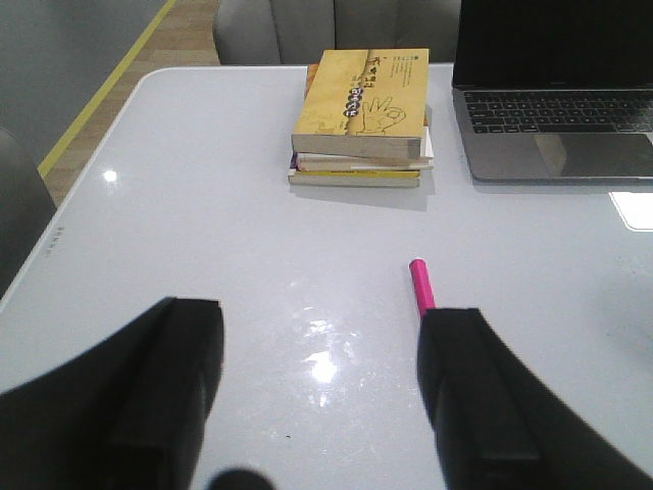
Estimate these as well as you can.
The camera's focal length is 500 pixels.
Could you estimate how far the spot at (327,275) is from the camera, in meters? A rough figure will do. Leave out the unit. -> 0.49
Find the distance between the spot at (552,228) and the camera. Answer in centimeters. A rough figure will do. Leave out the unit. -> 53
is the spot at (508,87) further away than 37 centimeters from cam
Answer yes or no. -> yes
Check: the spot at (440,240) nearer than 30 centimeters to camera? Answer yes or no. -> no
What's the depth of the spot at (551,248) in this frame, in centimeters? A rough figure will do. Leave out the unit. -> 51
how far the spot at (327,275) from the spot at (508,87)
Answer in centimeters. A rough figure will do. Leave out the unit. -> 42
